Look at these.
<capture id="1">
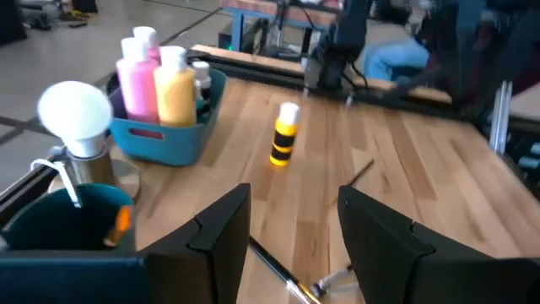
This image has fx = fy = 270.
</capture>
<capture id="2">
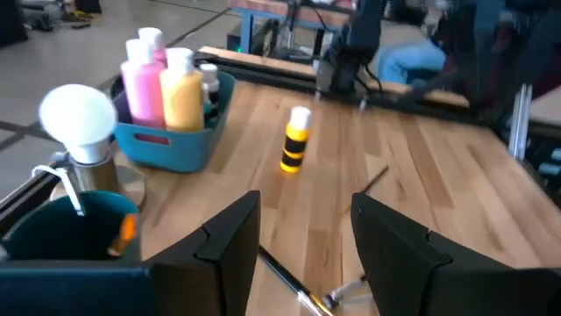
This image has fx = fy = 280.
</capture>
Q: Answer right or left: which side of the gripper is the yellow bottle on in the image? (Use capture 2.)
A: left
